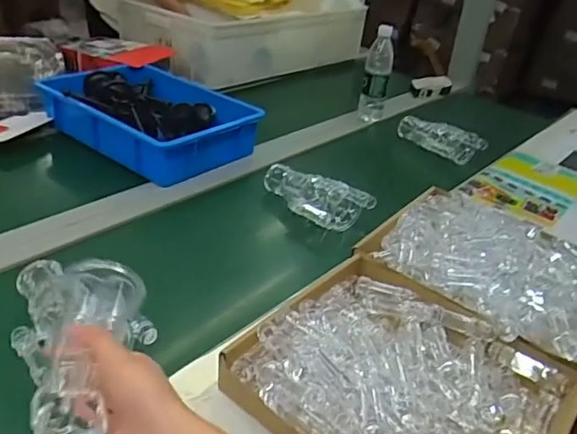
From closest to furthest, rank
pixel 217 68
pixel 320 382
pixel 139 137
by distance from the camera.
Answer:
1. pixel 320 382
2. pixel 139 137
3. pixel 217 68

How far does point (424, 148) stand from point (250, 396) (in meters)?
0.872

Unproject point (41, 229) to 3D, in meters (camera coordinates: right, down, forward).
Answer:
(-0.361, 0.018, 0.770)

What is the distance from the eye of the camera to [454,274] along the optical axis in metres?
0.720

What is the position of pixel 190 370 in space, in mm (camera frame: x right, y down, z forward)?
(-105, 165, 568)

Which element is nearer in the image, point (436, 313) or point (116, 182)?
point (436, 313)

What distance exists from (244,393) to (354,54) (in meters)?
1.616

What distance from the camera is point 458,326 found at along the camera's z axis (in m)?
0.648

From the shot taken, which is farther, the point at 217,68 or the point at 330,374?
the point at 217,68

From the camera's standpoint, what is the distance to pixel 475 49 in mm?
1717

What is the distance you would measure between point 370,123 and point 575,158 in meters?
0.533

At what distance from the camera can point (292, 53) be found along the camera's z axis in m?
1.647

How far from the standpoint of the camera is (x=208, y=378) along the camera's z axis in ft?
1.862

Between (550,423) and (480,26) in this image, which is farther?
(480,26)

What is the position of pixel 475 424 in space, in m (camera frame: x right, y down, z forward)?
(0.195, 0.215, 0.549)

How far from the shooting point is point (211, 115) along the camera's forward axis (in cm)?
115.8

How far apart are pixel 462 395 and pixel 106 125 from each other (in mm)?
764

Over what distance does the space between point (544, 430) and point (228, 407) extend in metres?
0.339

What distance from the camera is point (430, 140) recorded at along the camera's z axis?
49.04 inches

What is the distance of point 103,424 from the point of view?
39.7cm

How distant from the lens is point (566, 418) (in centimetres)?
54.9

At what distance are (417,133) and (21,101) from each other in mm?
913

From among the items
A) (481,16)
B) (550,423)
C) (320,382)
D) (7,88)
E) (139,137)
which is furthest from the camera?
(481,16)
